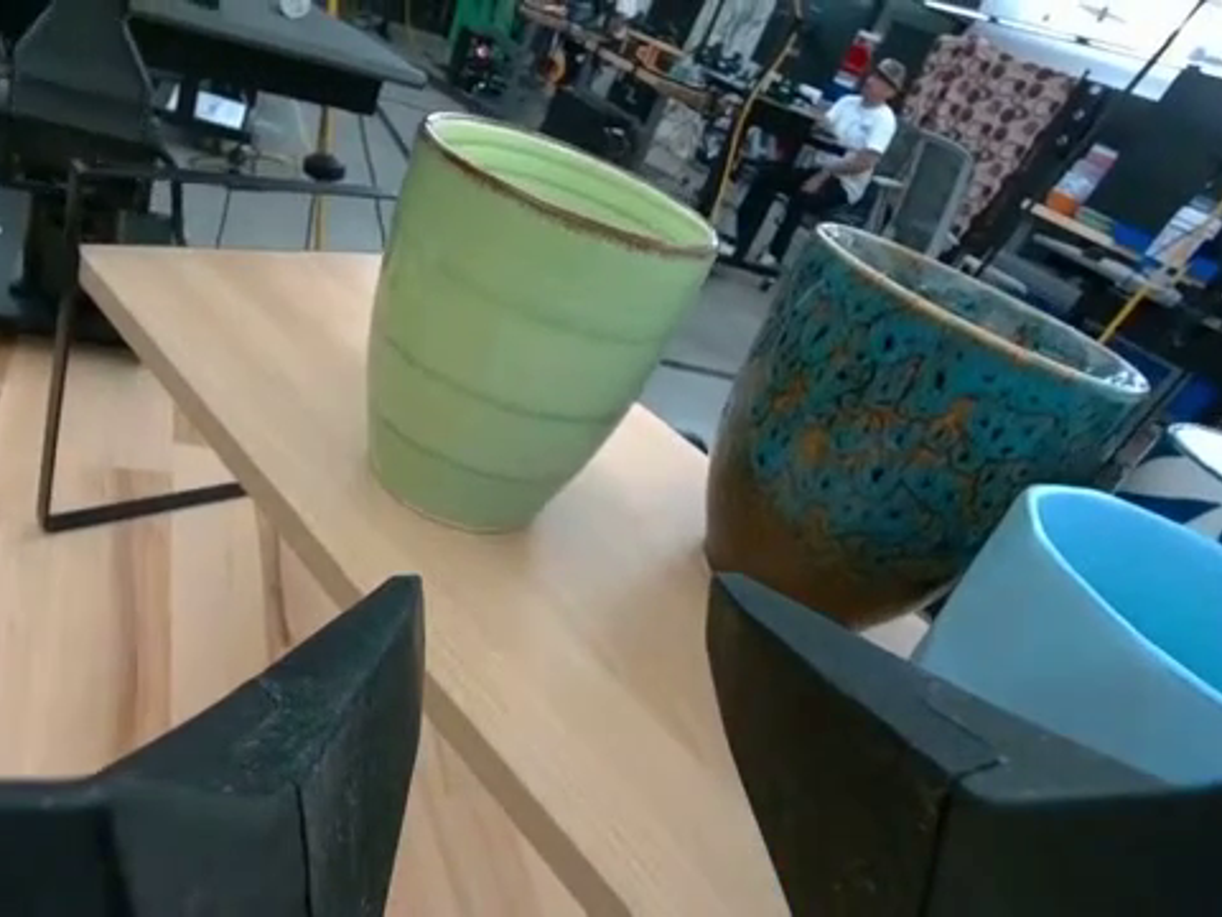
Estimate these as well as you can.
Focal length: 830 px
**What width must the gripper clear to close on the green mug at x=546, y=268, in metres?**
To fit around the green mug at x=546, y=268, the fingers should spread 0.080 m.

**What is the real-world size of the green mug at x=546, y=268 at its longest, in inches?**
Based on the photo, the length of the green mug at x=546, y=268 is estimated at 4.9 in.

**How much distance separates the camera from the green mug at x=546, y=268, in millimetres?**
Seen from the camera, the green mug at x=546, y=268 lies at a depth of 200 mm.

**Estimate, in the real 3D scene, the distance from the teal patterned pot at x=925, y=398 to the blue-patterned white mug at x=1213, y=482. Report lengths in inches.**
From the teal patterned pot at x=925, y=398 to the blue-patterned white mug at x=1213, y=482 it is 2.5 in.

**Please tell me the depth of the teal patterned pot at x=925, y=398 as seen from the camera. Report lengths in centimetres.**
The teal patterned pot at x=925, y=398 sits 20.8 cm from the camera.

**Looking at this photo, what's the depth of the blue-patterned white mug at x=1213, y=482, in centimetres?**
Measured from the camera, the blue-patterned white mug at x=1213, y=482 is 18.8 cm away.

